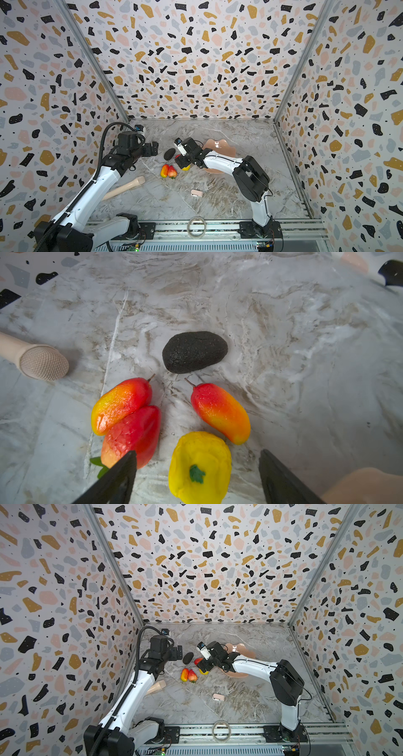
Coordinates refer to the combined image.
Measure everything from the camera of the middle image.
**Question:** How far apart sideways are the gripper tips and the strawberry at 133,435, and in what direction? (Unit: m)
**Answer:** 0.068 m left.

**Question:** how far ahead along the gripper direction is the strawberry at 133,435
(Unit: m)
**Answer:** 0.046 m.

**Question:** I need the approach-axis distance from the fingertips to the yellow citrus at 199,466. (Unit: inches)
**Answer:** 0.7 in.

